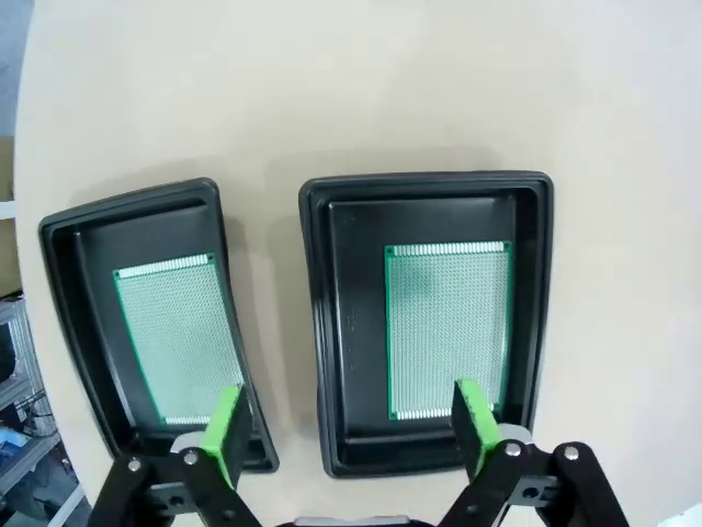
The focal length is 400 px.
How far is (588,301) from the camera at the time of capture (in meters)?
0.242

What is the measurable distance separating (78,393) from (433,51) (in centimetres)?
36.3

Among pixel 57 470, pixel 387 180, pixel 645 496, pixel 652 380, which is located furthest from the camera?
pixel 57 470

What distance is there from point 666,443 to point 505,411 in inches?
8.45

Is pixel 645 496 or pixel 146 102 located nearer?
pixel 146 102

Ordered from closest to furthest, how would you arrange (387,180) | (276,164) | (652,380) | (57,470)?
(387,180) → (276,164) → (652,380) → (57,470)

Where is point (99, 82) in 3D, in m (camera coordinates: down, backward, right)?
(-0.128, -0.212, -0.173)

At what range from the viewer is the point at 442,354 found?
24.9cm

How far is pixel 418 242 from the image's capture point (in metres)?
0.233

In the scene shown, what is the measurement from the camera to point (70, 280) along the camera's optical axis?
21.5cm

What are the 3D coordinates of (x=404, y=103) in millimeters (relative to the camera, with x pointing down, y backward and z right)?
(-97, -217, 31)

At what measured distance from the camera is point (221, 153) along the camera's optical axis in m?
0.223

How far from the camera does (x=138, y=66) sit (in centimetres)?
21.0

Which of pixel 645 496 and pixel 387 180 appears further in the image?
pixel 645 496

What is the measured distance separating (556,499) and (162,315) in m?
0.243

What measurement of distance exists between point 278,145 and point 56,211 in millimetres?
175

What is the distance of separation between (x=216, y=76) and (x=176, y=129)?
4.1 cm

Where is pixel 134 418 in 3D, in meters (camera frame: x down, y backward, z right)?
(0.115, -0.259, -0.167)

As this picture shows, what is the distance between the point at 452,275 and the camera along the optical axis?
23.7 centimetres

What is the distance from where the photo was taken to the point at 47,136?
21.8 centimetres

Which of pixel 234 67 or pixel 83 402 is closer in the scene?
pixel 234 67

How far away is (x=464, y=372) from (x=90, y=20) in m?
0.368

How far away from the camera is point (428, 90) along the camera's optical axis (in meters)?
0.215
